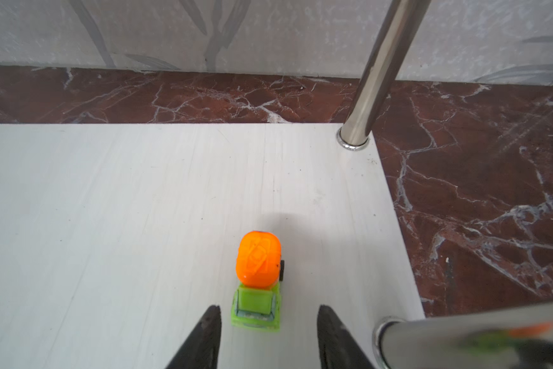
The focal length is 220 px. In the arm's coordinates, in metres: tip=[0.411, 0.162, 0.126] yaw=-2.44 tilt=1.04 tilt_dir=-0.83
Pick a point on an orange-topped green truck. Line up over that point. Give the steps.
Orange-topped green truck: pixel (256, 303)
Spot straight below the gripper: (267, 320)
Gap right in the image ~ -0.006 m
Gap up in the image ~ 0.007 m
Image right, in the arm's axes = (cos(yaw), sin(yaw)) = (cos(-2.44), sin(-2.44)) = (-0.764, -0.645)
Image up, in the arm's axes = (-sin(yaw), cos(yaw)) = (0.645, -0.764)
Move = gap right * image right + gap up * image up = -0.006 * (-0.764, -0.645) + 0.007 * (0.645, -0.764) = (0.009, -0.001) m
Target = tip + move = (0.411, 0.162) + (0.009, -0.001) = (0.420, 0.161) m
Length of the move = sqrt(0.009**2 + (-0.001)**2) = 0.009 m
Lined up before the move (within 0.02 m)? 0.009 < 0.02, so yes
